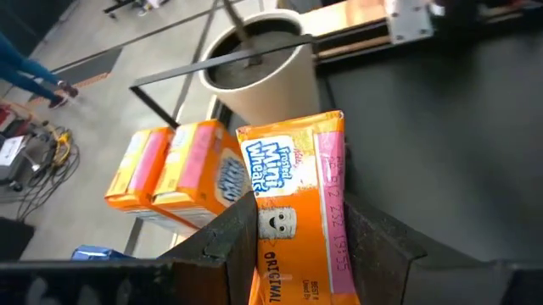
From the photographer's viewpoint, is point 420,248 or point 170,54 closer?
point 420,248

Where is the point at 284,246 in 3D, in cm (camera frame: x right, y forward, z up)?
(0.4, 9.3, -3.1)

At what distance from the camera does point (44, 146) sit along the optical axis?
99.32 inches

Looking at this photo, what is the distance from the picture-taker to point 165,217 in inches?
9.44

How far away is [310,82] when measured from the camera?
11.74 inches

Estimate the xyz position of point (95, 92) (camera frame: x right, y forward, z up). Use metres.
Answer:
(-1.822, 2.779, 0.636)

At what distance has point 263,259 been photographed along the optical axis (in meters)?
0.094

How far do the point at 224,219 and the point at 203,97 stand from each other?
2.021m

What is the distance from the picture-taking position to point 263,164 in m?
0.095

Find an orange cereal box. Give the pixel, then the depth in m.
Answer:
(296,211), 0.092 m

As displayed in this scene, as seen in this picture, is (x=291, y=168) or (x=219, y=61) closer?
(x=291, y=168)

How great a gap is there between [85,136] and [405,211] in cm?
279.0

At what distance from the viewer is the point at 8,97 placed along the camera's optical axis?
12.121 ft

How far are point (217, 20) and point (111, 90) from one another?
1.239 m

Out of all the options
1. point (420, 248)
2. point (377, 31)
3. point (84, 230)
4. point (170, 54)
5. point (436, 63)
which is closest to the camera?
point (420, 248)

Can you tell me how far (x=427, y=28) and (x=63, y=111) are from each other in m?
3.496

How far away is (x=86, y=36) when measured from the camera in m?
3.838

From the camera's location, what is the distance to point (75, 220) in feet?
6.093
